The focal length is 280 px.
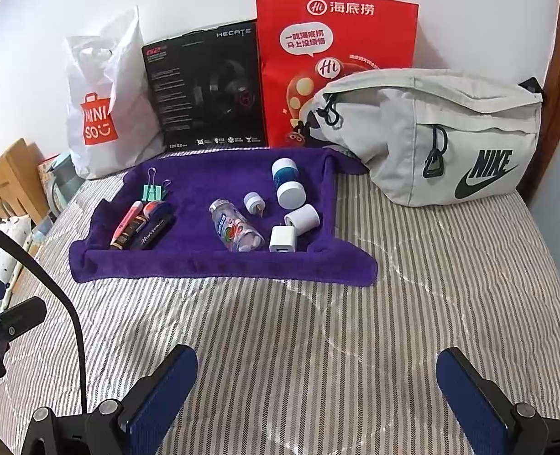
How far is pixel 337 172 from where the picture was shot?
42.3cm

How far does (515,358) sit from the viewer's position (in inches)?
7.50

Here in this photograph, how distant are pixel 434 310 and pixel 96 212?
1.511 feet

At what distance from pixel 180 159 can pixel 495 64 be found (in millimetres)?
622

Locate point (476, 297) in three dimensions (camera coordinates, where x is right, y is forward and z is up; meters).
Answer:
(0.219, 0.251, -0.073)

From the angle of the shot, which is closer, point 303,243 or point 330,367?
point 330,367

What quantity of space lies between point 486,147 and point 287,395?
38.0 cm

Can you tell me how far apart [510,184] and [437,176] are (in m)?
0.189

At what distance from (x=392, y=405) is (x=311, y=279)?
0.150 metres

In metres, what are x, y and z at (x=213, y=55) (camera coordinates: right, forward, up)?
(-0.115, 0.389, 0.282)

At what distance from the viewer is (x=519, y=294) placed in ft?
0.794

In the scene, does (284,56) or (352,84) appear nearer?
(352,84)

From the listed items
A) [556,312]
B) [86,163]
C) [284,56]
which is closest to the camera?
[556,312]

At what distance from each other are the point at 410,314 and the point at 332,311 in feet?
0.262

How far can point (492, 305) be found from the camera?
0.240 m

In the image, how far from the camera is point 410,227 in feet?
1.099

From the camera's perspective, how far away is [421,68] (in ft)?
1.373

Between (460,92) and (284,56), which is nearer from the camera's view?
(460,92)

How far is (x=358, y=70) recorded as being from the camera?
0.357 metres

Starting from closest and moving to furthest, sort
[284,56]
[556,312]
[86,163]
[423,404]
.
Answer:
[423,404] < [556,312] < [284,56] < [86,163]

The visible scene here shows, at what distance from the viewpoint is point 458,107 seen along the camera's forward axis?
284 mm

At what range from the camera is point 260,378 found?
0.737 ft

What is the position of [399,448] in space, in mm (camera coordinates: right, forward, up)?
(93, 161, -179)
